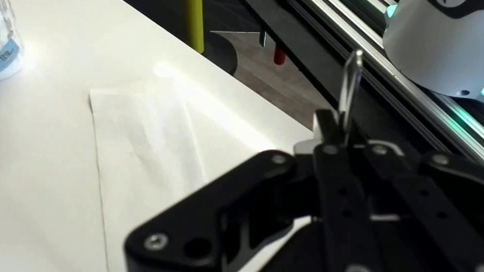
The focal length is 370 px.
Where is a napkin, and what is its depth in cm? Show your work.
Pixel: (152, 173)
Opposite edges: (100, 179), (202, 168)
Apparent size = sqrt((202 - 100)**2 + (179 - 168)**2) = 103 px
Actual size ~ 8.3 cm
Depth = focal length * actual size / apparent size = 370 * 8.3 / 103 = 29.8 cm
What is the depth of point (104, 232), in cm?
27.7
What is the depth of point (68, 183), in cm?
29.8
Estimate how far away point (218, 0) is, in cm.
203.4
